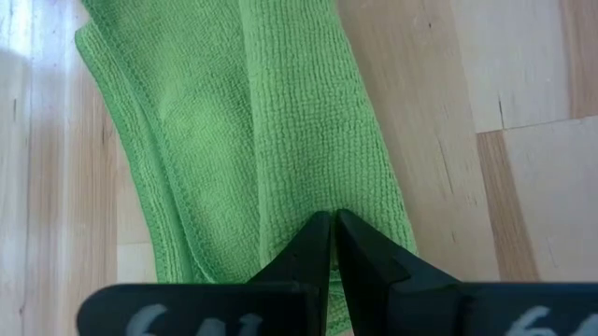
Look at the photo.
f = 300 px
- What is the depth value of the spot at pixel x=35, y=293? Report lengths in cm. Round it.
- That's 18 cm.
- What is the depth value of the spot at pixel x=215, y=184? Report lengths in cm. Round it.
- That's 14 cm.
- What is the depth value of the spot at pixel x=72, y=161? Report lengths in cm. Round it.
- That's 19 cm.
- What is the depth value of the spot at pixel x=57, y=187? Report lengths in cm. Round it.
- That's 19 cm.
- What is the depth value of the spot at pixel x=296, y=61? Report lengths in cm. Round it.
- That's 12 cm.
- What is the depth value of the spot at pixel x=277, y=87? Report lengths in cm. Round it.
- That's 12 cm.
